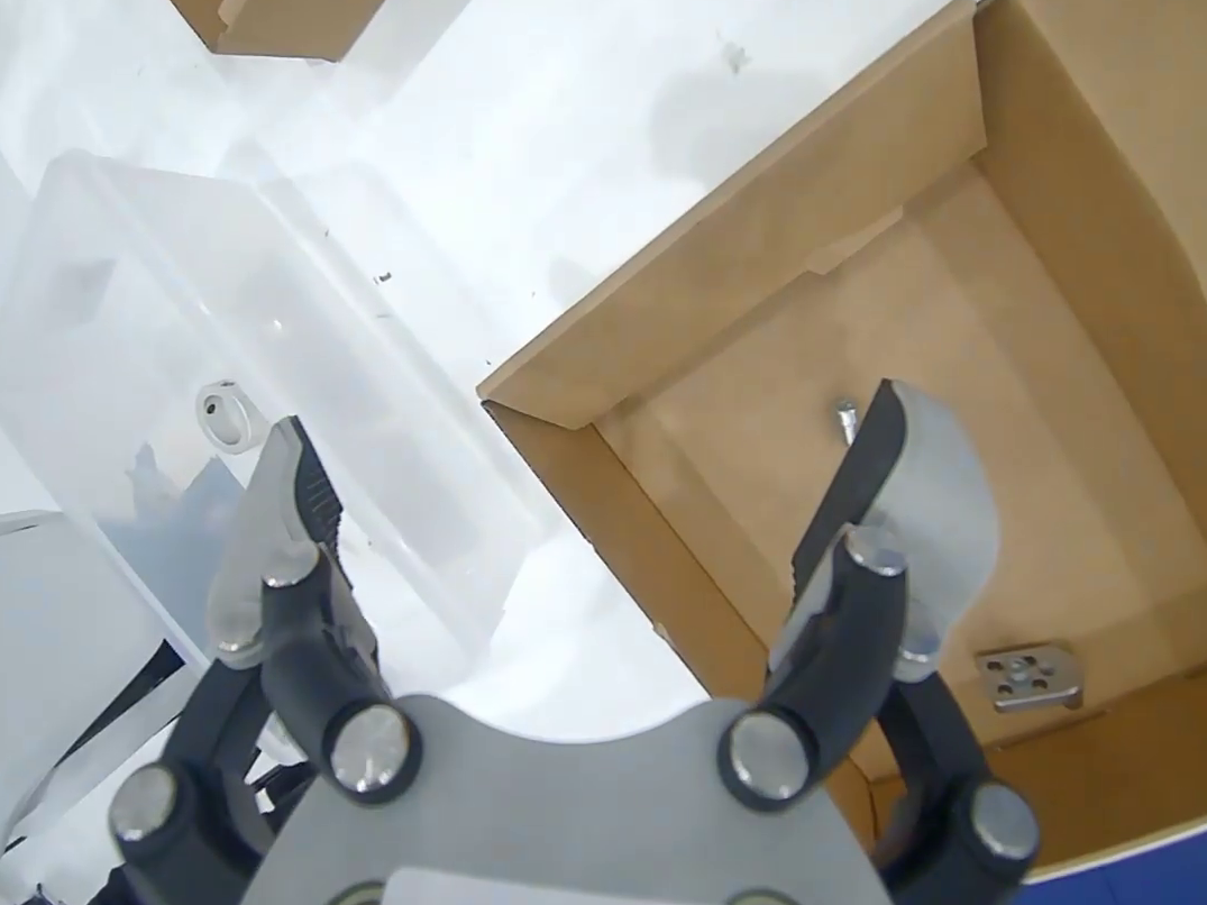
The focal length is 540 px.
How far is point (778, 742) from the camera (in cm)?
5.7
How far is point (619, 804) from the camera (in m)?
0.055
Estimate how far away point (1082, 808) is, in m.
0.224
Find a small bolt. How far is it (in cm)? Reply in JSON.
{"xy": [843, 416], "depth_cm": 24.3}
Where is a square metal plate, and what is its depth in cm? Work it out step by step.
Location: (1029, 679)
Edges: (984, 683), (1082, 674)
Apparent size = sqrt((1082 - 984)^2 + (683 - 674)^2) = 98 px
Actual size ≈ 4.1 cm
Distance from the camera = focal length * actual size / apparent size = 540 * 4.1 / 98 = 22.6 cm
